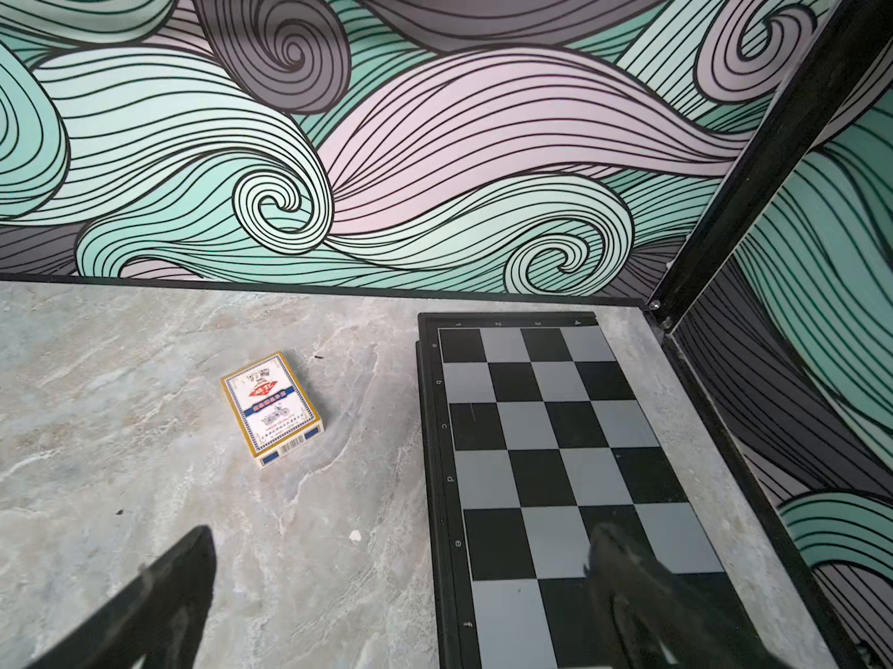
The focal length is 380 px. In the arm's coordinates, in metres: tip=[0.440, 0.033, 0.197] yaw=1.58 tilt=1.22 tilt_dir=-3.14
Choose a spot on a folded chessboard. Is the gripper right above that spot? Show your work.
Folded chessboard: pixel (546, 440)
Going straight down, the gripper lands at: (389, 641)
Error right in the picture ~ 0.119 m
Error up in the picture ~ 0.115 m
Picture right, in the arm's axes = (cos(yaw), sin(yaw)) = (cos(1.58), sin(1.58)) = (-0.009, 1.000)
Picture up, in the arm's axes = (-sin(yaw), cos(yaw)) = (-1.000, -0.009)
Move = error right * picture right + error up * picture up = 0.119 * (-0.009, 1.000) + 0.115 * (-1.000, -0.009) = (-0.116, 0.118) m
Target = tip + move = (0.440, 0.033) + (-0.116, 0.118) = (0.324, 0.151) m
Distance to move = sqrt((-0.116)**2 + 0.118**2) = 0.165 m
Lined up (within 0.02 m)? 0.165 >= 0.02, so no
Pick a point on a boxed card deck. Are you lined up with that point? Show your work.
Boxed card deck: pixel (270, 408)
Going straight down, the gripper lands at: (389, 641)
Error right in the picture ~ -0.106 m
Error up in the picture ~ 0.145 m
Picture right, in the arm's axes = (cos(yaw), sin(yaw)) = (cos(1.58), sin(1.58)) = (-0.009, 1.000)
Picture up, in the arm's axes = (-sin(yaw), cos(yaw)) = (-1.000, -0.009)
Move = error right * picture right + error up * picture up = -0.106 * (-0.009, 1.000) + 0.145 * (-1.000, -0.009) = (-0.144, -0.107) m
Target = tip + move = (0.440, 0.033) + (-0.144, -0.107) = (0.296, -0.074) m
Distance to move = sqrt((-0.144)**2 + (-0.107)**2) = 0.179 m
Lined up (within 0.02 m)? 0.179 >= 0.02, so no
